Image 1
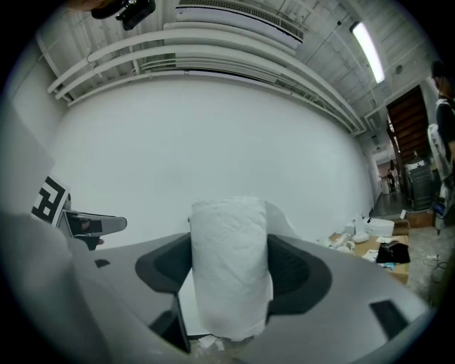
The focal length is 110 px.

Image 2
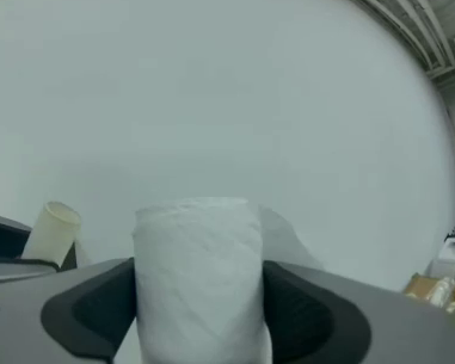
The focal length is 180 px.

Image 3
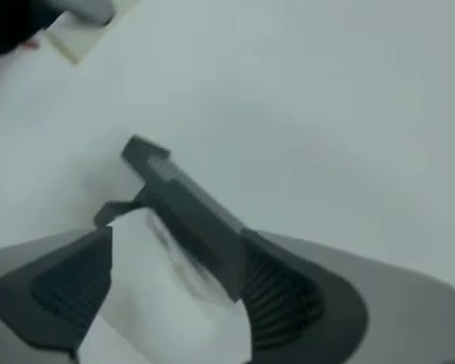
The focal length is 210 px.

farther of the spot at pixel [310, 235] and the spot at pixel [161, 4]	The spot at pixel [161, 4].
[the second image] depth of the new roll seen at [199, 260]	71 millimetres.
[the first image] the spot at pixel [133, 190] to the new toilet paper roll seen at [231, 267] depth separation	471 millimetres.
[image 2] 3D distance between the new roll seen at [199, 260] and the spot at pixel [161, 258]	16 millimetres.
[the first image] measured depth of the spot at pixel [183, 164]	645 millimetres.
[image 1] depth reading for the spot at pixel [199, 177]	652 millimetres.
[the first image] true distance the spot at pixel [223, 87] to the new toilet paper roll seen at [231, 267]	1356 millimetres.
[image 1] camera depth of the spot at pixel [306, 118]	1171 millimetres.
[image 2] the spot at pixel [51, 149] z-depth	220 millimetres.
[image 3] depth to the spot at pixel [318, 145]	223 millimetres.
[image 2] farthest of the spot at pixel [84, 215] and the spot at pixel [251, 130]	The spot at pixel [251, 130].
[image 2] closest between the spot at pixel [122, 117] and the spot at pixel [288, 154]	The spot at pixel [122, 117].
